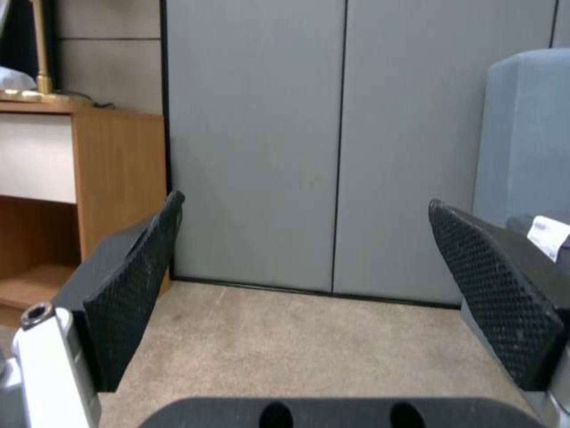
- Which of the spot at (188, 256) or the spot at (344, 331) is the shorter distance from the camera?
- The spot at (344, 331)
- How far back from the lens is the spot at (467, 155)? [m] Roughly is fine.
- ~0.85 metres
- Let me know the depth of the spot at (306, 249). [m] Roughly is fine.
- ~0.96 metres
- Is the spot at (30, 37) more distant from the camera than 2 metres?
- No
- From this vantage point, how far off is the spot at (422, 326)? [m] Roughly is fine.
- ~0.84 metres
